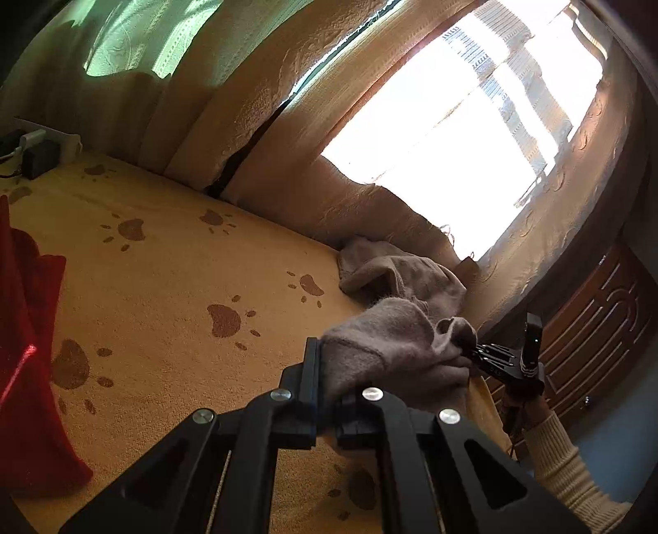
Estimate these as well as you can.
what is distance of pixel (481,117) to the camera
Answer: Approximately 365 mm.
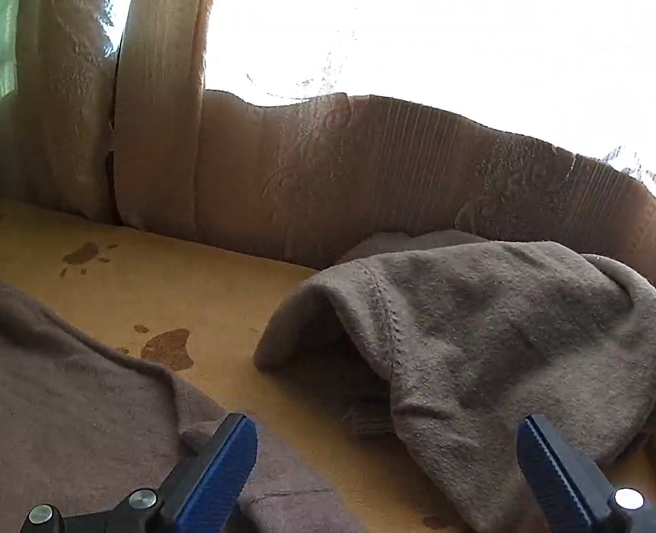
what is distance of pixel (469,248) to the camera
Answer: Approximately 228 mm.
